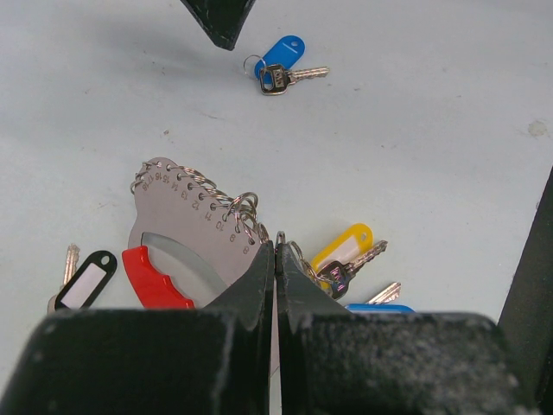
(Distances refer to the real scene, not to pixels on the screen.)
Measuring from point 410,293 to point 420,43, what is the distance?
0.186 metres

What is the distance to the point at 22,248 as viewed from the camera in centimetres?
23.5

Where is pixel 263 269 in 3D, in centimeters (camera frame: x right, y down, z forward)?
(-0.5, 1.9, 11.0)

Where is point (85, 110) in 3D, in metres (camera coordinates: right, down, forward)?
(-0.157, -0.081, 0.270)

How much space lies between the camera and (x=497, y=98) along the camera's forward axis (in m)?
0.231

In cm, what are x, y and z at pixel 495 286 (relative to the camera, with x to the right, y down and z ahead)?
(12.4, 4.4, 19.2)

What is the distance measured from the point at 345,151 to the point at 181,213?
115mm

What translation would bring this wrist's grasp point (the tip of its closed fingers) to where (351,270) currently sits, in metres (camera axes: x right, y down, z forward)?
(0.044, 0.018, 0.050)

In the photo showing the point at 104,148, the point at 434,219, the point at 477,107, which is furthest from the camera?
the point at 104,148

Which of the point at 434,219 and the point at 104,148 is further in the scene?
the point at 104,148

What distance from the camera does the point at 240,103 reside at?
254mm

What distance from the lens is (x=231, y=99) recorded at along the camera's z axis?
25.6 cm

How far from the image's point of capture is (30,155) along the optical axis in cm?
26.2

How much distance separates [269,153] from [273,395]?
169mm

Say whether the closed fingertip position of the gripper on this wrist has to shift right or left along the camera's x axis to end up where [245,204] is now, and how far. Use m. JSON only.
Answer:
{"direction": "left", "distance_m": 0.020}

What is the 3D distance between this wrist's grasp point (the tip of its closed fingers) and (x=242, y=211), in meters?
0.045

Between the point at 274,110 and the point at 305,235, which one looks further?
the point at 274,110

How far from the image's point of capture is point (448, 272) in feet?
0.647

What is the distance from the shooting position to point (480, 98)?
233 millimetres

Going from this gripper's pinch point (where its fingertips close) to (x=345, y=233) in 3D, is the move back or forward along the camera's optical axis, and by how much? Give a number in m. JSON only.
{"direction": "forward", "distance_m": 0.056}

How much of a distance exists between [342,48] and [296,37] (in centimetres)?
3.7

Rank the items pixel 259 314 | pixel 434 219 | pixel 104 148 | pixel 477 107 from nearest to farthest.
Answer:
pixel 259 314 < pixel 434 219 < pixel 477 107 < pixel 104 148

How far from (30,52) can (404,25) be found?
324 mm

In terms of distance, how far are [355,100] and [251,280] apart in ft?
0.609

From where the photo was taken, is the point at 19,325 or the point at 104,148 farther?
the point at 104,148

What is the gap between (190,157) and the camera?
0.244 m

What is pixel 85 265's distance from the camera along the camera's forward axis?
22.2 cm
